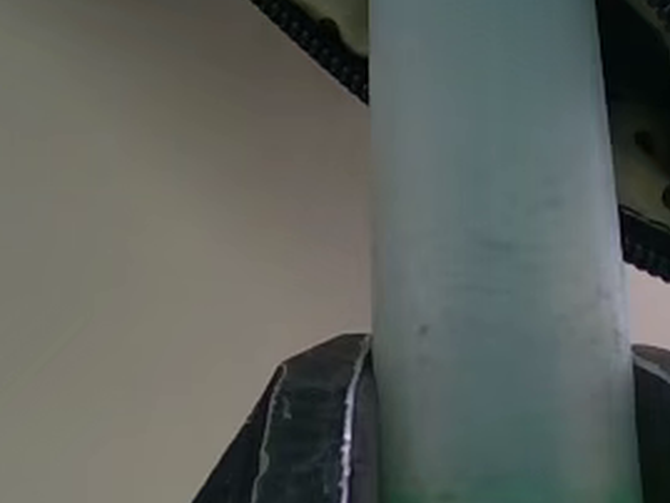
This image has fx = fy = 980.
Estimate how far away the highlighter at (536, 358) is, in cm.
8.8
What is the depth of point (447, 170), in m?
0.091
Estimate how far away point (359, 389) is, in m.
0.084
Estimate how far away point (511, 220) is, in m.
0.089
